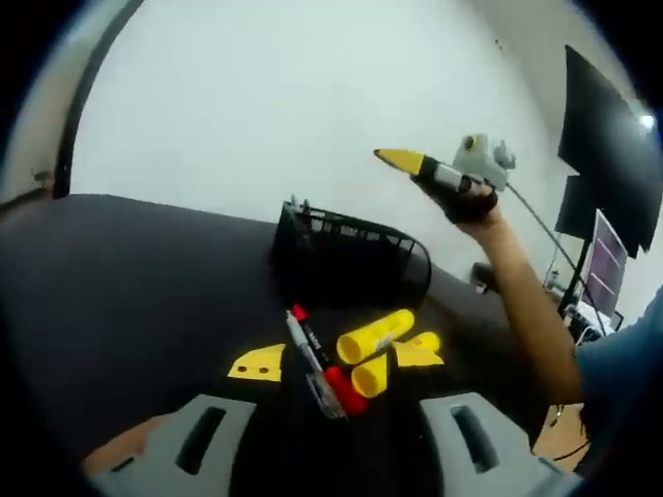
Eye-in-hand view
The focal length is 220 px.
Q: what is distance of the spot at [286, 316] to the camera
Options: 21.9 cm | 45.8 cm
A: 21.9 cm
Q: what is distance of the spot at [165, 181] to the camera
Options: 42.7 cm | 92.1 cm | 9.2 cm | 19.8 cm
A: 42.7 cm
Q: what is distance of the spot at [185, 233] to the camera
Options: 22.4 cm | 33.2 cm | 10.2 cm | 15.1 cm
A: 33.2 cm
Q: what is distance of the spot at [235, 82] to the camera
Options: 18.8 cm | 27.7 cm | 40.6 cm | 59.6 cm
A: 40.6 cm
